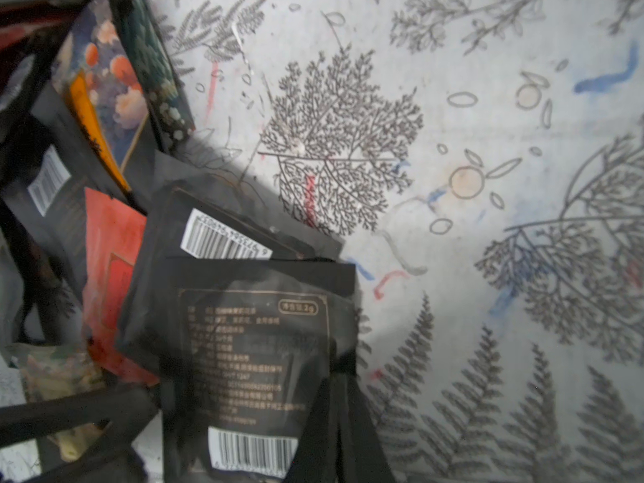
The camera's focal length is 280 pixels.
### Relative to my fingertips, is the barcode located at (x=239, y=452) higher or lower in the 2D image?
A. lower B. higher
A

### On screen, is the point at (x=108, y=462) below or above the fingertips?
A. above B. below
B

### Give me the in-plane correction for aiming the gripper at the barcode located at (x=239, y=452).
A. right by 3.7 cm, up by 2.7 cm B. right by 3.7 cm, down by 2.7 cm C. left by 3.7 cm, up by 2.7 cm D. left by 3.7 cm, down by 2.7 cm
D

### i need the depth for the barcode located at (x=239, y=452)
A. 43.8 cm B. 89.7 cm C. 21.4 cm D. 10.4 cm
D

